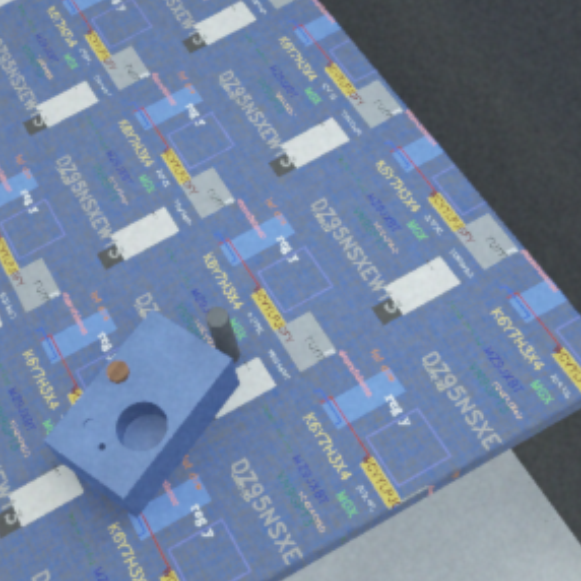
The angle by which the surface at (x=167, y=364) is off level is 0°.
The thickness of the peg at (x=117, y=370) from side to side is 0.02m.
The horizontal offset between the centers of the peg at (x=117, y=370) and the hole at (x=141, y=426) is 0.06m.
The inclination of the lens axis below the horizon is 61°.
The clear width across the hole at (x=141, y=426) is 0.05m.
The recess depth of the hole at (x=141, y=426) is 0.03m.
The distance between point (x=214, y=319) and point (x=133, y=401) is 0.11m.
